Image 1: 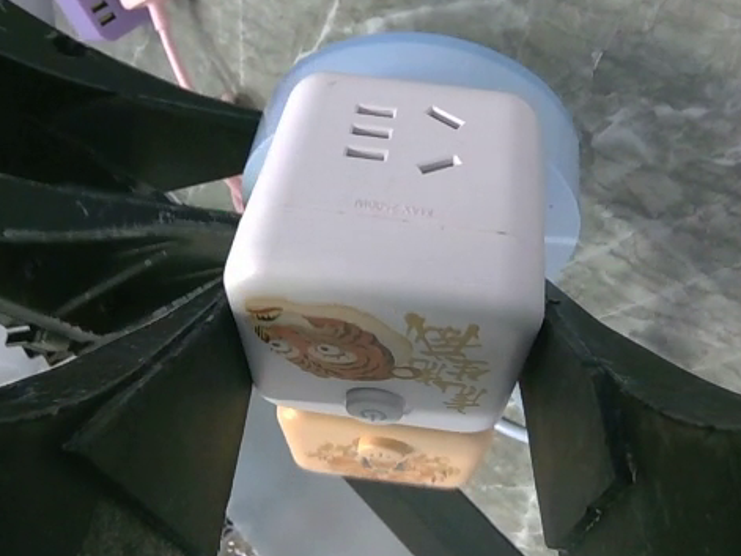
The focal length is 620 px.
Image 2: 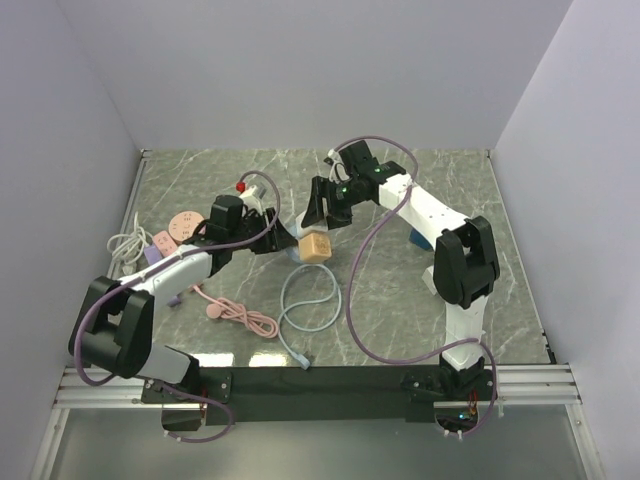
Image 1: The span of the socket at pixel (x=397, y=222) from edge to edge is 5 centimetres.
